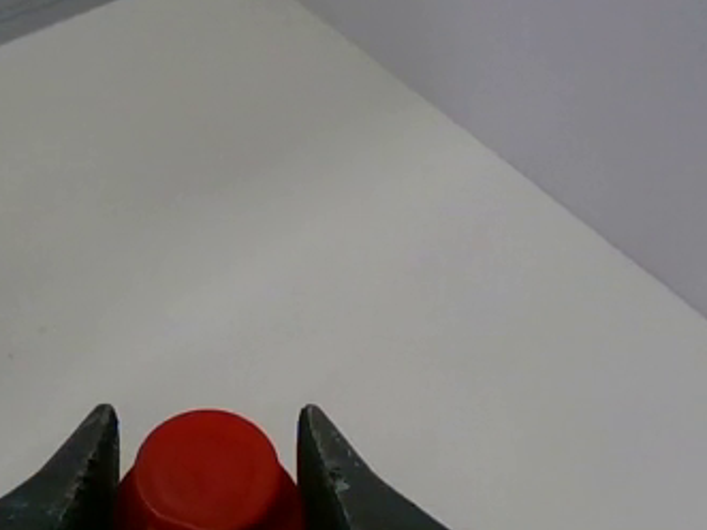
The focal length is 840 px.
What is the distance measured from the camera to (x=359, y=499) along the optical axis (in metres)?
0.097

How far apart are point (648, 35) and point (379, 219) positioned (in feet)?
0.720

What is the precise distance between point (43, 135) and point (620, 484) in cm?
48.6

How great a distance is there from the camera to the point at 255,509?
0.096 metres

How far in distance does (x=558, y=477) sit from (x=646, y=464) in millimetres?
64

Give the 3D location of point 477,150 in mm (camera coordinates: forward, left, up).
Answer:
(731, -101, 95)

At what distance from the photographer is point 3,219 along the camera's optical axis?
57.8 centimetres

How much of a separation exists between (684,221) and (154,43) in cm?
45.3

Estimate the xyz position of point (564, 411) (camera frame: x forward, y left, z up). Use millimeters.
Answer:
(583, -140, -99)

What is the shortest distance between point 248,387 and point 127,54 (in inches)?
13.50

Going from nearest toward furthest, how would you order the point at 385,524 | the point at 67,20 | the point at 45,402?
1. the point at 385,524
2. the point at 45,402
3. the point at 67,20

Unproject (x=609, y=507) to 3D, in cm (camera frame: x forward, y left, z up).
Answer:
(54.3, -15.9, -15.3)

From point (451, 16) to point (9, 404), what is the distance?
17.92 inches

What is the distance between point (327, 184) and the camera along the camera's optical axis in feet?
2.190

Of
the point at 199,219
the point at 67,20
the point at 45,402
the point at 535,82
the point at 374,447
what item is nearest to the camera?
the point at 45,402

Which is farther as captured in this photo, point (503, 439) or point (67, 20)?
point (67, 20)

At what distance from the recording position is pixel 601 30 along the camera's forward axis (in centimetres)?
61.5

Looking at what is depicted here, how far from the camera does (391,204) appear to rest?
67.0 cm

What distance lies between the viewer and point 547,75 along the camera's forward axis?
2.173ft

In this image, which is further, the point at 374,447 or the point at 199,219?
the point at 199,219

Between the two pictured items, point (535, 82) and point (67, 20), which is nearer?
point (535, 82)

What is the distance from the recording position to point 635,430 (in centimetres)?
58.6

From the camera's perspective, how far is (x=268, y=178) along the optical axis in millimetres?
659
